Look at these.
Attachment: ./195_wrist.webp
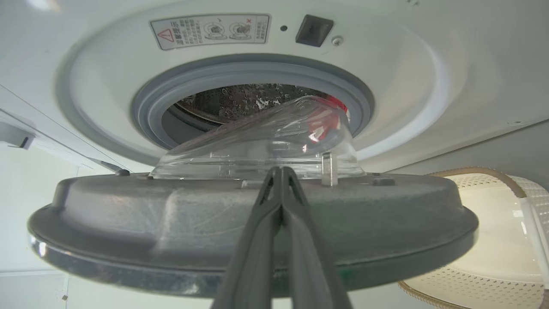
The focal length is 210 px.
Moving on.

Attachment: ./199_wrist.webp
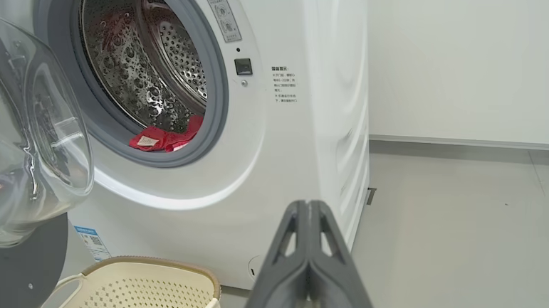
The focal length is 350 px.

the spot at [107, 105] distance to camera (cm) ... 64
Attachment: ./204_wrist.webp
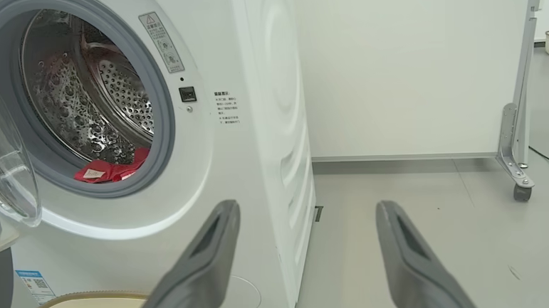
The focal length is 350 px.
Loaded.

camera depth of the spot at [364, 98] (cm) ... 99
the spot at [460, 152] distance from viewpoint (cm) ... 99
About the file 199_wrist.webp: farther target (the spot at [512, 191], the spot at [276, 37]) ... spot at [512, 191]
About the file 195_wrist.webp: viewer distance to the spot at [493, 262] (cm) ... 33
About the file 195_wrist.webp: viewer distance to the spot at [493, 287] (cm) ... 33
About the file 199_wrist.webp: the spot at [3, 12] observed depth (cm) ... 53
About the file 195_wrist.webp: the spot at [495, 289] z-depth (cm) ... 32
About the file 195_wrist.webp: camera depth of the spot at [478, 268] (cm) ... 35
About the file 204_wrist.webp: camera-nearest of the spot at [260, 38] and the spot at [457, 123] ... spot at [260, 38]
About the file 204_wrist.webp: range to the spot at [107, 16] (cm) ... 48
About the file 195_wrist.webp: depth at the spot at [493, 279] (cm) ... 33
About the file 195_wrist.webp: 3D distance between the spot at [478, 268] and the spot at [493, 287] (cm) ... 4
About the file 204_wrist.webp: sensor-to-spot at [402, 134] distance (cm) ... 101
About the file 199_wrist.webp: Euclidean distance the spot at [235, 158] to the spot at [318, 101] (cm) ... 16
